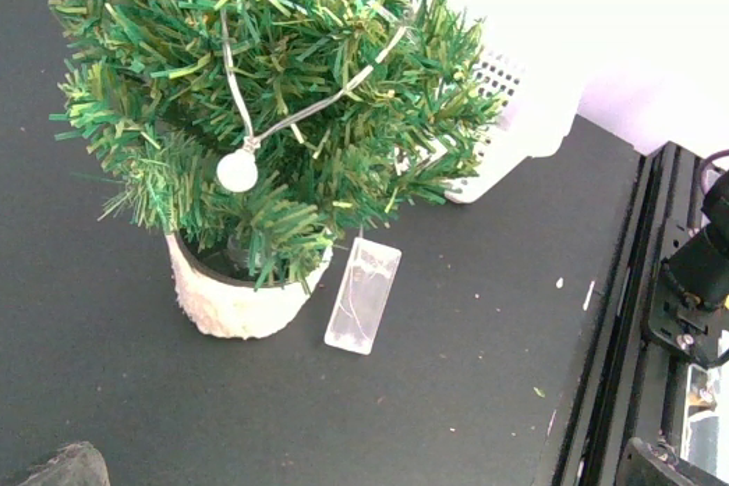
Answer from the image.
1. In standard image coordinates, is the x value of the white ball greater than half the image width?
no
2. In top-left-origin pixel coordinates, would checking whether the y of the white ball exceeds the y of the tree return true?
yes
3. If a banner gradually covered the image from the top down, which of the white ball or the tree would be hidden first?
the tree
